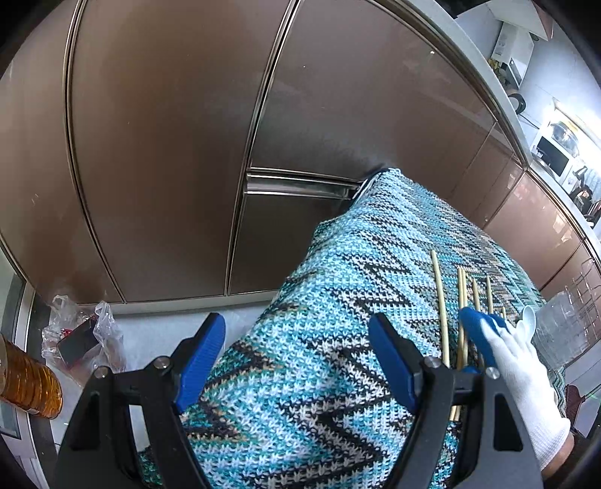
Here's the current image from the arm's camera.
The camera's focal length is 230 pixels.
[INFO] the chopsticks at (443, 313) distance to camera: 0.18 meters.
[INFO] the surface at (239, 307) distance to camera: 0.63 meters.
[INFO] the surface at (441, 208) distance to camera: 0.36 meters.
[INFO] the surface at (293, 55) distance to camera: 0.20 meters.
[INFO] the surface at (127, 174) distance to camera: 0.23 meters.
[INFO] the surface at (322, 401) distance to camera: 0.11 meters.
